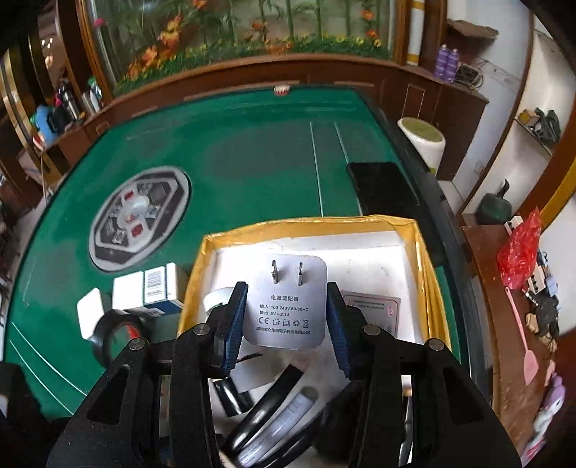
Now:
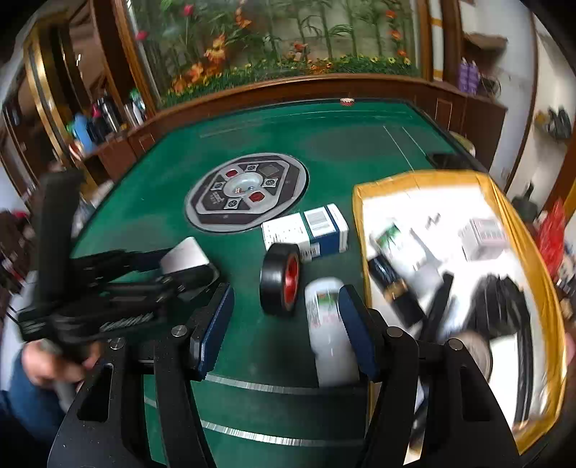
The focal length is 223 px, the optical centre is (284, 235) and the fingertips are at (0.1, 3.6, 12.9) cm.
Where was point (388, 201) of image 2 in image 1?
[243, 256]
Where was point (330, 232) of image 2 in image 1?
[160, 300]
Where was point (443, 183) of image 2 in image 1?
[330, 229]
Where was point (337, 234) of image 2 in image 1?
[168, 302]
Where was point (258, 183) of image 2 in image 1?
[144, 211]
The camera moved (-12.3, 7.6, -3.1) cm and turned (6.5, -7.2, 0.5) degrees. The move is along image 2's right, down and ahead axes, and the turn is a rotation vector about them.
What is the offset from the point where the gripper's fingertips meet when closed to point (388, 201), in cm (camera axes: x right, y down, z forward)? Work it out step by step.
In image 1: (243, 256)
Lens distortion: too large to triangulate
Depth by eye: about 22.0 cm
Right of the camera: about 11.2 cm
Down from the camera: about -3.7 cm
From the fingertips = (right, down, depth) - fingertips = (11.2, -3.7, 22.0) - (0.1, 3.6, 12.9) = (11.1, -7.3, 9.1) cm
Between the fingers? no
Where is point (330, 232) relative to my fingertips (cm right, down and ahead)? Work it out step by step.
In image 1: (160, 300)
Lens distortion: too large to triangulate
Depth by eye: about 19.5 cm
Right of the camera = (x - centre x) * depth / focal length = (330 - 284) * 19.5 / 223 = 4.0 cm
Down from the camera = (y - centre y) * depth / focal length = (232 - 235) * 19.5 / 223 = -0.3 cm
From the fingertips = (right, down, depth) - fingertips = (4.0, -0.3, 19.5) - (0.1, 3.6, 12.9) = (3.9, -3.9, 6.6) cm
Between the fingers? no
